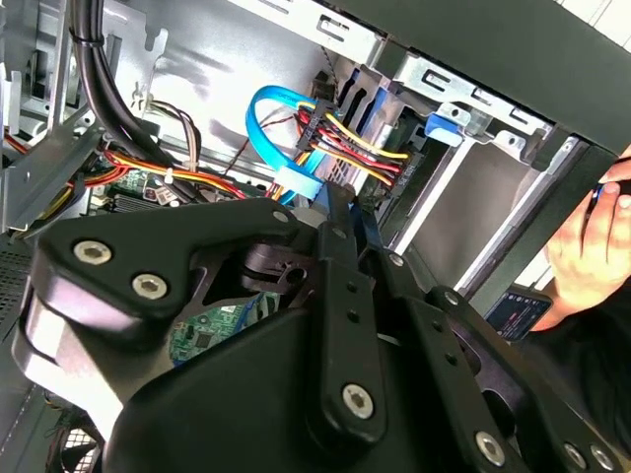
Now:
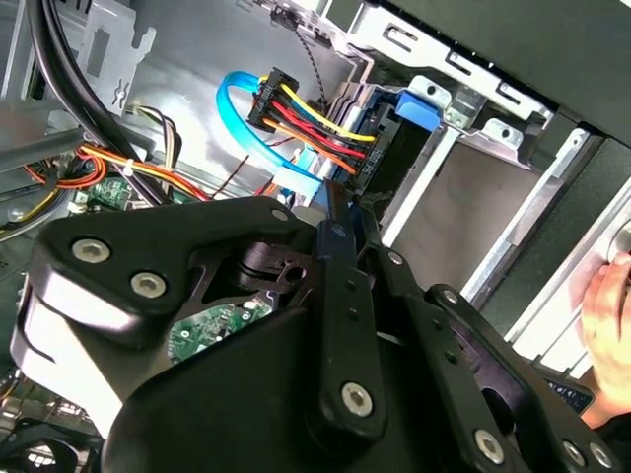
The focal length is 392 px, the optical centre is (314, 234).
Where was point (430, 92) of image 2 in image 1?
[454, 114]
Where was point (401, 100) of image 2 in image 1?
[429, 120]
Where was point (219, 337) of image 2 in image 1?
hidden
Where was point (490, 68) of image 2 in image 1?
[507, 99]
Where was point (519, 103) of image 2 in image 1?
[526, 123]
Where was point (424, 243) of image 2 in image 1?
hidden
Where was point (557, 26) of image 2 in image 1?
[562, 64]
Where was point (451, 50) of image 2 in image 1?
[476, 87]
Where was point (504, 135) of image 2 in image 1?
[510, 142]
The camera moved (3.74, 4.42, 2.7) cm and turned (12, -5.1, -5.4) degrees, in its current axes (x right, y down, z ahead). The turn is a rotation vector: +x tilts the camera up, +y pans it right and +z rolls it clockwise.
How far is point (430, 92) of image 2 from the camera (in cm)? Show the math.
Match in image 1: (454, 114)
Lens distortion: small
With the camera's turn undone = (454, 114) rotated by (-12, 5.1, 5.4) degrees = (496, 212)
Disparity in y = 212 - 92 = 120 px
Pixels from centre = 212 - 234 = -22 px
Depth = (focal length * move down - pixels from centre * move ahead) / disparity = (392 * 4.42 - (-22) * 2.7) / 120 = (1732.64 - (-59.4)) / 120 = 1792.04 / 120 = 14.9 cm
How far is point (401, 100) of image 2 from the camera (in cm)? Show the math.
Match in image 1: (429, 120)
Lens distortion: small
With the camera's turn undone = (429, 120) rotated by (-12, 5.1, 5.4) degrees = (470, 216)
Disparity in y = 216 - 100 = 116 px
Pixels from centre = 216 - 234 = -18 px
Depth = (focal length * move down - pixels from centre * move ahead) / disparity = (392 * 4.42 - (-18) * 2.7) / 116 = (1732.64 - (-48.6)) / 116 = 1781.24 / 116 = 15.4 cm
